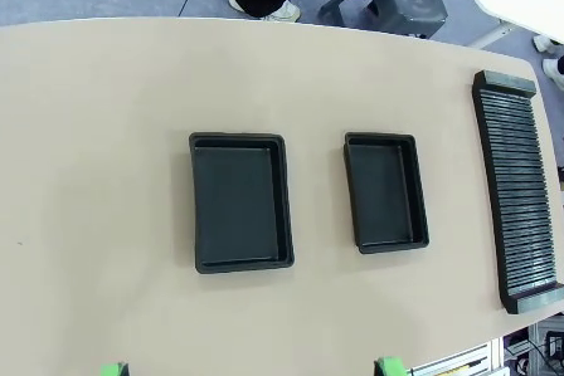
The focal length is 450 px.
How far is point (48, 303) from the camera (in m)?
0.55
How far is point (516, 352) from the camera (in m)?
1.79
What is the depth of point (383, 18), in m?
1.44
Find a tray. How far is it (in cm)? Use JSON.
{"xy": [239, 169], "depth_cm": 64.6}
